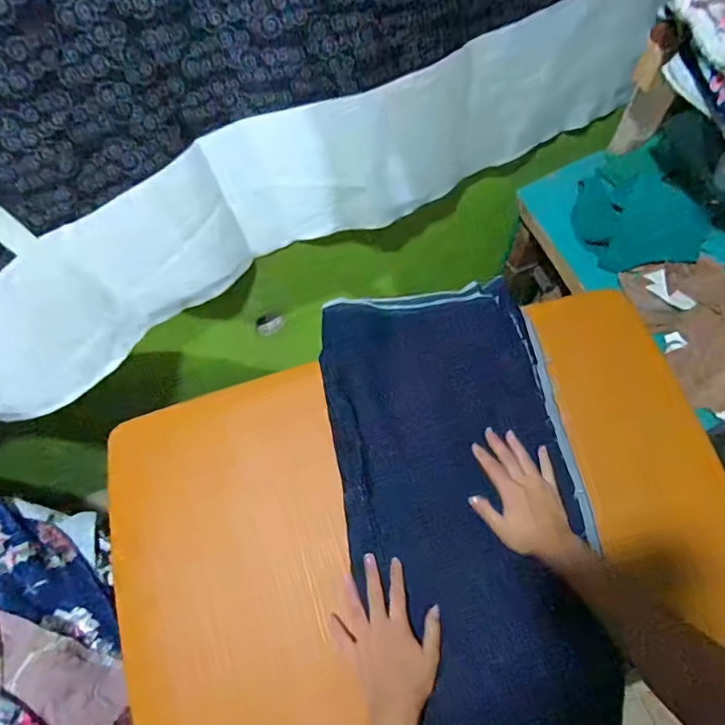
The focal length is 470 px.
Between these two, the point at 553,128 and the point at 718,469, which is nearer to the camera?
the point at 718,469

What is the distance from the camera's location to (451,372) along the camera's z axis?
62.6cm

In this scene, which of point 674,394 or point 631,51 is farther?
point 631,51

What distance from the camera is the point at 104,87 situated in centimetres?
53.4

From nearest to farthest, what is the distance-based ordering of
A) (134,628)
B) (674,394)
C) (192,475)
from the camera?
(134,628)
(674,394)
(192,475)

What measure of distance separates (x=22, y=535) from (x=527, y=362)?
76.6cm

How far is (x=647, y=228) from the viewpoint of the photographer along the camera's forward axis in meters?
0.805

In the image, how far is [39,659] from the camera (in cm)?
58.4

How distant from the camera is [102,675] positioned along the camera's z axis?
60.9 cm

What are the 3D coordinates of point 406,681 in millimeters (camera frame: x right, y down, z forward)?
(45, 325, 431)

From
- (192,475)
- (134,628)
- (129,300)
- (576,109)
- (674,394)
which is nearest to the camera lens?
(134,628)

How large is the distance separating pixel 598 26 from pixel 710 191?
35.5 centimetres

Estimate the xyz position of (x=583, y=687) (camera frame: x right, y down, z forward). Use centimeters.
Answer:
(24.0, 35.2, 44.6)

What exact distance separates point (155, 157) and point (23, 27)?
16.0 cm

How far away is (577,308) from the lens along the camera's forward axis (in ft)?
2.290

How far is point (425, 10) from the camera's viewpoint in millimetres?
609

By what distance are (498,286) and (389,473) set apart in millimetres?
306

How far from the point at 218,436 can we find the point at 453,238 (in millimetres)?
742

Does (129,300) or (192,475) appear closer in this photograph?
(192,475)

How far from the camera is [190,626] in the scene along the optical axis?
60.0 cm

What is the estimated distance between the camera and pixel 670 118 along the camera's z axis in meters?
0.912

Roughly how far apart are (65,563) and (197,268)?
489mm

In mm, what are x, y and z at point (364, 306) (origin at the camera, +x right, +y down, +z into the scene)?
(5, -70, 677)
